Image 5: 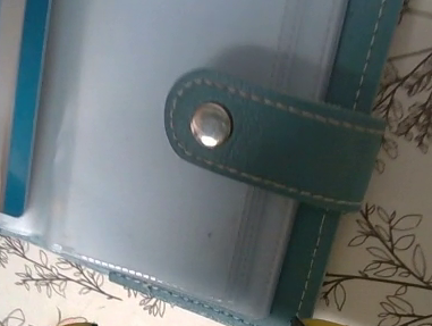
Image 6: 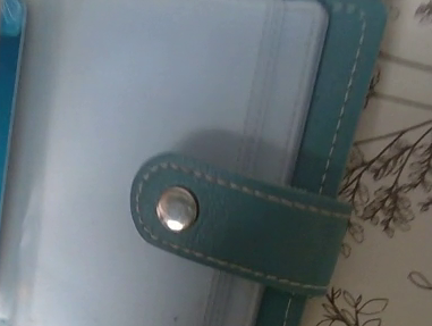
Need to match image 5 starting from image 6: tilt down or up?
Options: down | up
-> down
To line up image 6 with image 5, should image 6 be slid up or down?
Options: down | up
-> up
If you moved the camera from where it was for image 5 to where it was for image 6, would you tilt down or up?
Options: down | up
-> up
